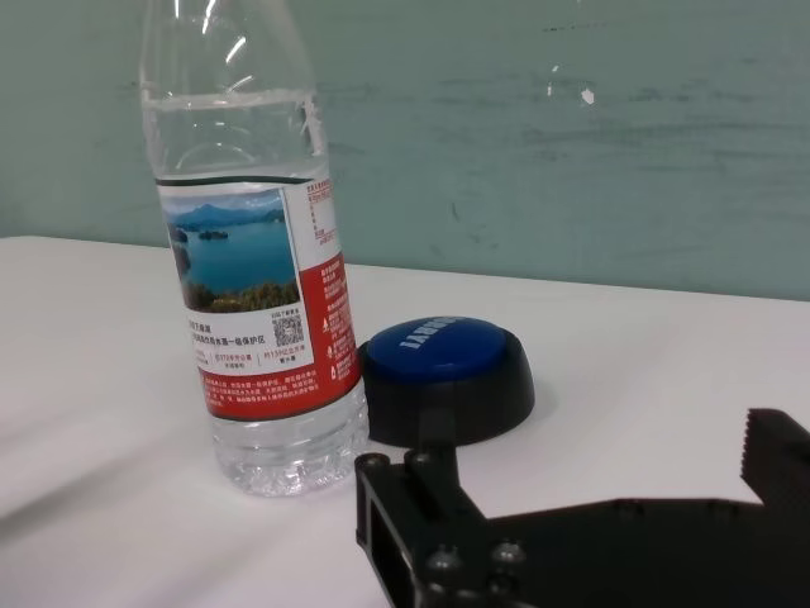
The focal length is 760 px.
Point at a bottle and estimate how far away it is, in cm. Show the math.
Position in the image: (232, 119)
Opposite edges: (174, 254), (335, 229)
Span in pixels = sqrt((335 - 174)**2 + (254 - 229)**2) = 163 px
Real span ~ 5.9 cm
Depth = focal length * real span / span in pixels = 760 * 5.9 / 163 = 27.5 cm
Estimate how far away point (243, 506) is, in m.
0.302
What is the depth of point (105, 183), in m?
0.818
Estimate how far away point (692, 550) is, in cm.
10.3
